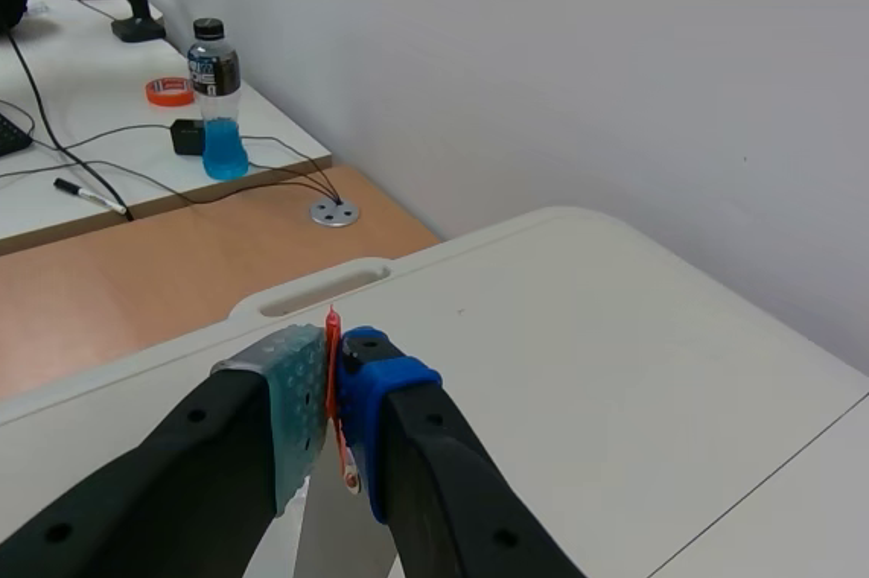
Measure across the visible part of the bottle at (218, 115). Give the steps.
Physical span ~ 22.4 cm
Edges: (209, 19), (225, 178)
Span in pixels = sqrt((225 - 209)**2 + (178 - 19)**2) = 160 px
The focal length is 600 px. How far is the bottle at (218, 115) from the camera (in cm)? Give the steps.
Depth = focal length * physical span / span in pixels = 600 * 22.4 / 160 = 84.0 cm
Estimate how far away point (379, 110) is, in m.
0.880
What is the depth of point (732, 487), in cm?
33.5
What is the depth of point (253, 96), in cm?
114.1
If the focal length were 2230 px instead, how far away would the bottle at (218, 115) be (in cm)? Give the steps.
Depth = focal length * physical span / span in pixels = 2230 * 22.4 / 160 = 312.2 cm
